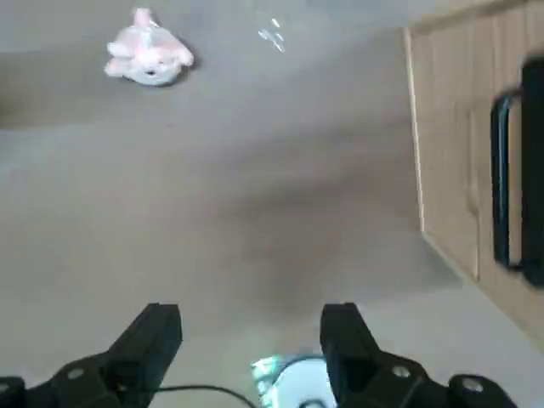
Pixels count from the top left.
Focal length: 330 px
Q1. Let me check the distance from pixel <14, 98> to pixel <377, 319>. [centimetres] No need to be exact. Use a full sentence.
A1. Between pixel <14, 98> and pixel <377, 319>, the distance is 71 centimetres.

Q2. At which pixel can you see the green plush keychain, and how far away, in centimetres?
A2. I can't spot any green plush keychain.

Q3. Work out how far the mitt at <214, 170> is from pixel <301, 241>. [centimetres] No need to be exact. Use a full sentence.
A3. I don't see any mitt in this image.

